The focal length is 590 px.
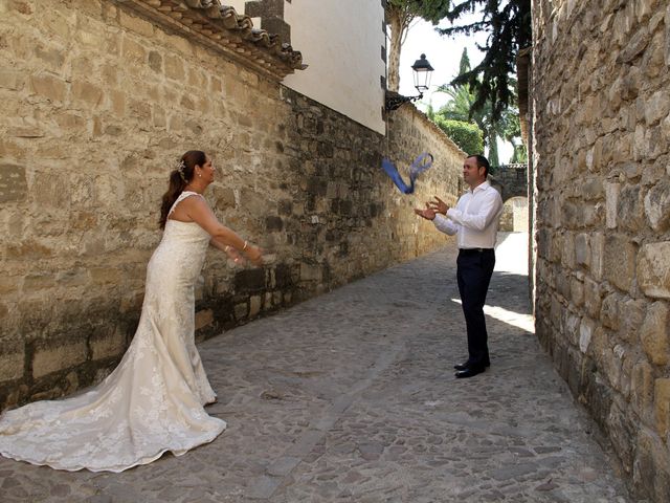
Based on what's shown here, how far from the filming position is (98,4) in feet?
13.4

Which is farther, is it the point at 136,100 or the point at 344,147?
the point at 344,147

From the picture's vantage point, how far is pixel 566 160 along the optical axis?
3824mm

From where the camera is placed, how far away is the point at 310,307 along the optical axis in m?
7.16

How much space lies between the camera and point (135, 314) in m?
4.45

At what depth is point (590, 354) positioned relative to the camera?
10.4ft

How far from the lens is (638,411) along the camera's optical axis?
91.8 inches

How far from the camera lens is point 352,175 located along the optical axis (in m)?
9.27

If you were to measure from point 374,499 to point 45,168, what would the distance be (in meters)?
2.76

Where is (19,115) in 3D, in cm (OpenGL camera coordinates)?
(-185, 79, -344)

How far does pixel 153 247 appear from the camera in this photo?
468 cm

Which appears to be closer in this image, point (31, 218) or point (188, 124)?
point (31, 218)

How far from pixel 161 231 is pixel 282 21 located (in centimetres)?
364

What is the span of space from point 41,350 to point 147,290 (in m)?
0.78

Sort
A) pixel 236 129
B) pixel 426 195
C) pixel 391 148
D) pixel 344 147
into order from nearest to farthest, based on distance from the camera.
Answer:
1. pixel 236 129
2. pixel 344 147
3. pixel 391 148
4. pixel 426 195

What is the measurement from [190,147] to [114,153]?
3.32 feet

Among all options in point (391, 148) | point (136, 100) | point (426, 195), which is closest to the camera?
point (136, 100)

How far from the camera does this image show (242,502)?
246 cm

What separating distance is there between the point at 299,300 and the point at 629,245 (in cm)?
530

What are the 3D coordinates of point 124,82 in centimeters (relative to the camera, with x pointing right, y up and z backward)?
(-156, 125, -434)

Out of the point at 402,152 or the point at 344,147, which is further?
the point at 402,152

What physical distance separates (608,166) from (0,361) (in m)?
3.40

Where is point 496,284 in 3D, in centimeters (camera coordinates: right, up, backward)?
(255, -52, -925)
